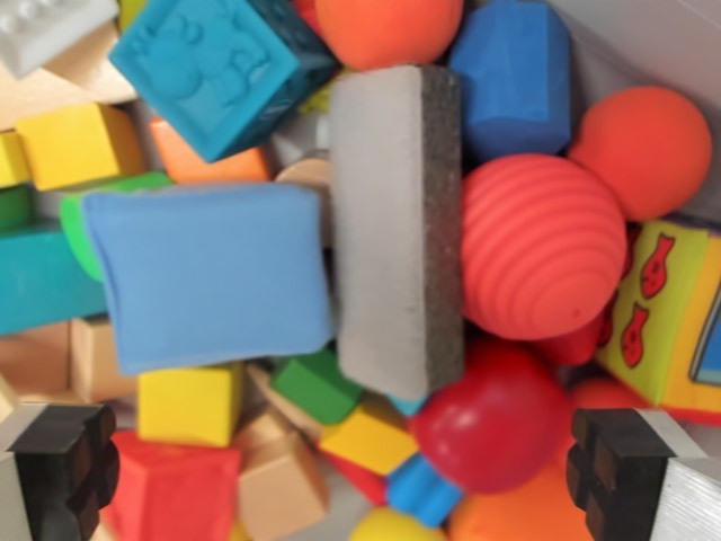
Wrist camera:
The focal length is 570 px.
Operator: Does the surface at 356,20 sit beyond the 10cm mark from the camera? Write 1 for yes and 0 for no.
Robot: 1
